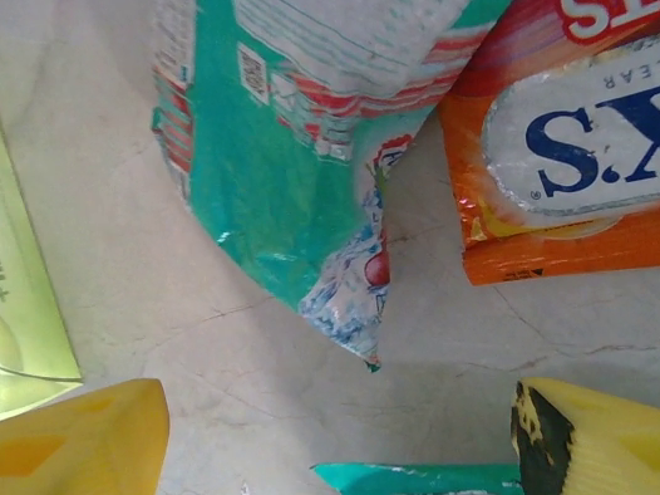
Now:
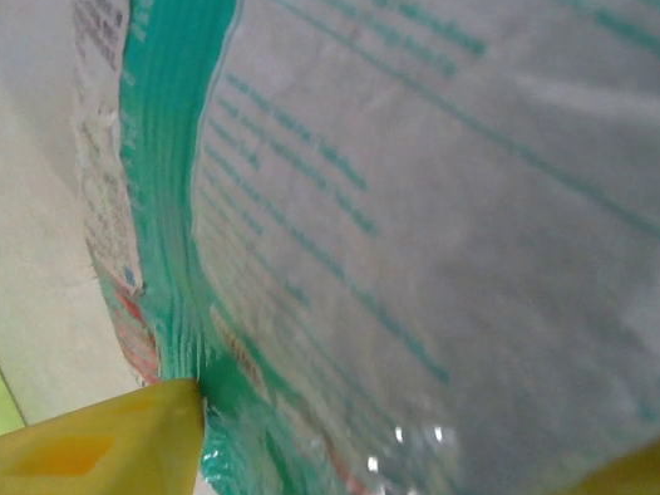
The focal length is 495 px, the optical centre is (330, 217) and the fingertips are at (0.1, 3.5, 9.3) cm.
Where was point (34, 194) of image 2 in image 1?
[98, 91]
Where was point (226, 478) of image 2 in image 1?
[231, 232]
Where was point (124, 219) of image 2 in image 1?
[189, 22]
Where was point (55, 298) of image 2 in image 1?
[101, 179]
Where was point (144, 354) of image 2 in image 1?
[184, 144]
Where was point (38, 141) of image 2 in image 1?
[108, 47]
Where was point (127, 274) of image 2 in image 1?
[183, 72]
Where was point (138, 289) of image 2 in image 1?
[188, 83]
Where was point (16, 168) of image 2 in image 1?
[87, 72]
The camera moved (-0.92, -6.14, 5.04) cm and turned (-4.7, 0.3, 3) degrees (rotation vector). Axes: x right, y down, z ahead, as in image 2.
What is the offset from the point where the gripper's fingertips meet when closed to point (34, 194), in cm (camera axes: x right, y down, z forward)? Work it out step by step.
Same point in image 1: (98, 91)
Lens distortion: small
Without the rotation = (98, 91) rotated by (4.7, -0.3, -3) degrees = (82, 59)
Parallax in y = 59 - 194 = -135 px
Pixels from centre = 59 - 217 = -158 px
Depth = (focal length * move down - pixels from centre * move ahead) / parallax = (495 * (-6.14) - (-158) * 5.04) / (-135) = (-3039.3 - (-796.32)) / (-135) = -2242.98 / (-135) = 16.6 cm
Right of the camera = (x - centre x) * depth / focal length = (34 - 330) * 16.6 / 495 = -9.9 cm
Down from the camera = (y - centre y) * depth / focal length = (194 - 217) * 16.6 / 495 = -0.8 cm
From the fingertips = (right, down, depth) - fingertips = (-9.9, -0.8, 16.6) - (0.1, 3.5, 9.3) = (-10.0, -4.3, 7.3) cm
If I closed now, would that point be between the fingertips? no
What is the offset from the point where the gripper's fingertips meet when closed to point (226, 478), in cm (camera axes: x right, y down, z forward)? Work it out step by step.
Same point in image 1: (231, 232)
Lens distortion: small
Without the rotation = (231, 232) rotated by (4.7, -0.3, -3) degrees = (228, 197)
Parallax in y = 197 - 478 = -281 px
Pixels from centre = 197 - 217 = -20 px
Depth = (focal length * move down - pixels from centre * move ahead) / parallax = (495 * (-6.14) - (-20) * 5.04) / (-281) = (-3039.3 - (-100.8)) / (-281) = -2938.5 / (-281) = 10.5 cm
Right of the camera = (x - centre x) * depth / focal length = (226 - 330) * 10.5 / 495 = -2.2 cm
Down from the camera = (y - centre y) * depth / focal length = (478 - 217) * 10.5 / 495 = 5.5 cm
From the fingertips = (right, down, depth) - fingertips = (-2.2, 5.5, 10.5) - (0.1, 3.5, 9.3) = (-2.3, 2.0, 1.2) cm
If I closed now, would that point be between the fingertips? no
